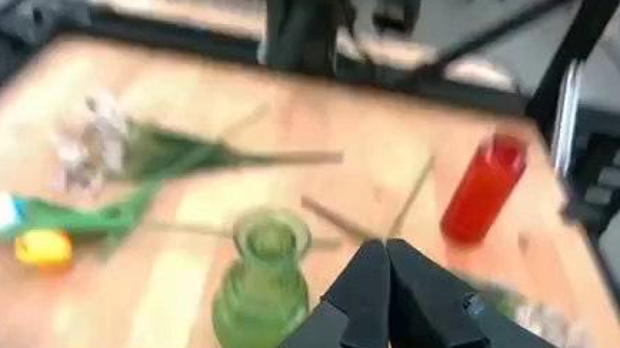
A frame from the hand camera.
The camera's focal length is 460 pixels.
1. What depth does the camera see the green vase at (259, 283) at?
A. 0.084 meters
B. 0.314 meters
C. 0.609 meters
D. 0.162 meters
B.
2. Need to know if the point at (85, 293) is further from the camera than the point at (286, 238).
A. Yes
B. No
A.
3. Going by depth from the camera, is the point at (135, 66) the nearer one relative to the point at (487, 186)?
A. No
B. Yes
A.
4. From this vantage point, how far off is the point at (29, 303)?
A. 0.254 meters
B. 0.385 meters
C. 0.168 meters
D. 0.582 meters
B.
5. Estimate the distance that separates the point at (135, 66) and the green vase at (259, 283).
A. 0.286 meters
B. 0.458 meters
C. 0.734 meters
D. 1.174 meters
B.
